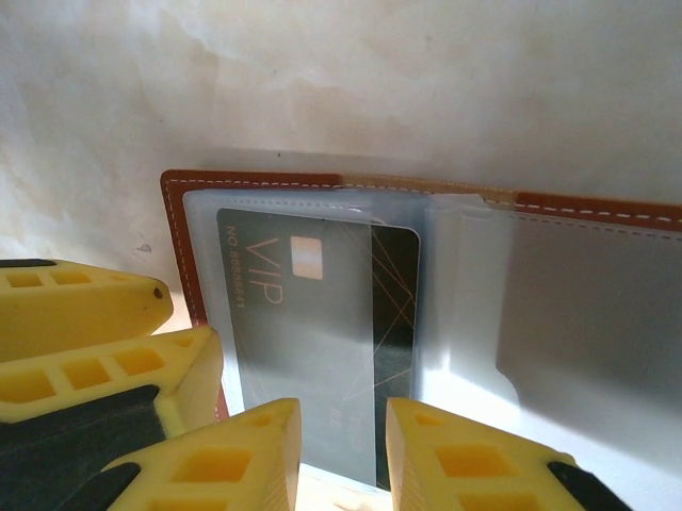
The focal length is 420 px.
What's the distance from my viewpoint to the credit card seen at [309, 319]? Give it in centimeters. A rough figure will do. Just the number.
11
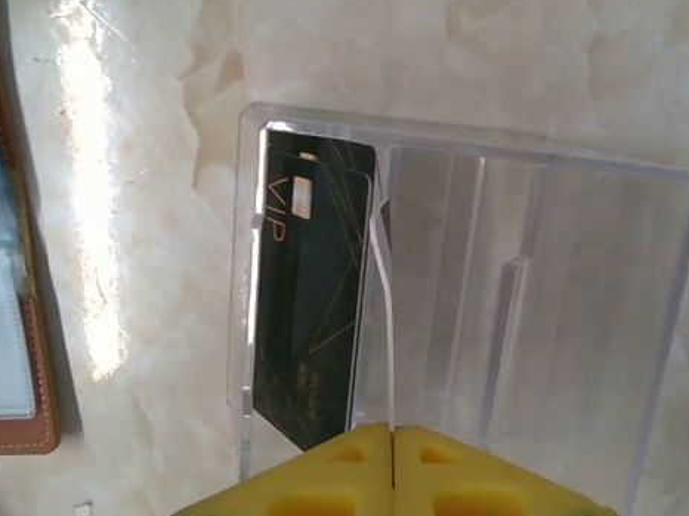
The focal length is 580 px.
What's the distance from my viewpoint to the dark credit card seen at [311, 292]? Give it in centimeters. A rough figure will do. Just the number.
16
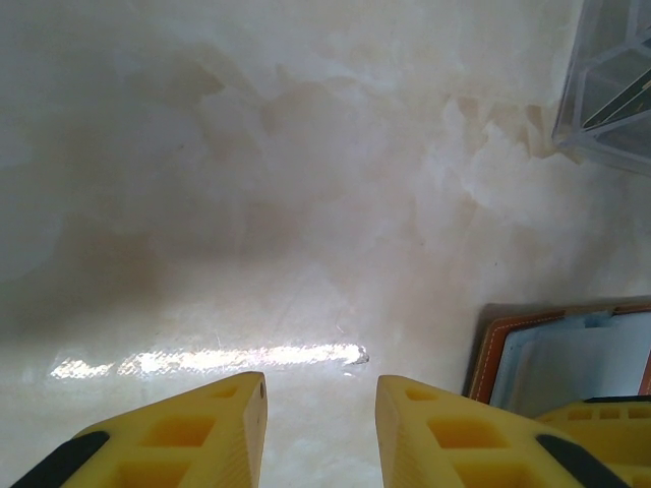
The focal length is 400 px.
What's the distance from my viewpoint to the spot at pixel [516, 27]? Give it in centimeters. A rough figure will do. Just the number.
15
